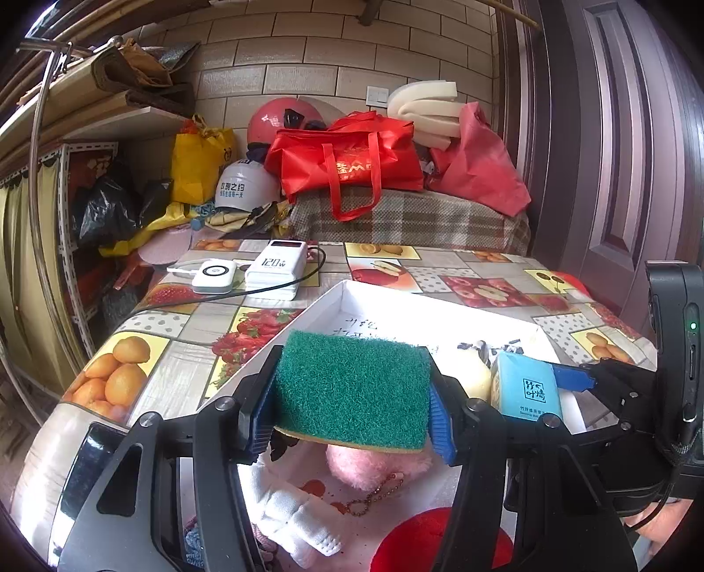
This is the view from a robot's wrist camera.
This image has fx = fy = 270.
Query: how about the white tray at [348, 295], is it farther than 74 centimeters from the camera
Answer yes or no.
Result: No.
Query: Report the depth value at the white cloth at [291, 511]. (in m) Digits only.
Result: 0.082
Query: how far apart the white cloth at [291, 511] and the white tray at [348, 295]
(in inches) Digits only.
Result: 9.8
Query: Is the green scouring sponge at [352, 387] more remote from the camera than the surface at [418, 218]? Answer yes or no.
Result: No.
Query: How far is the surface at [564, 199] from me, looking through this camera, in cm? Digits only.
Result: 67.8
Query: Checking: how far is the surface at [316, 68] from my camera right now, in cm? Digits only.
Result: 76.2
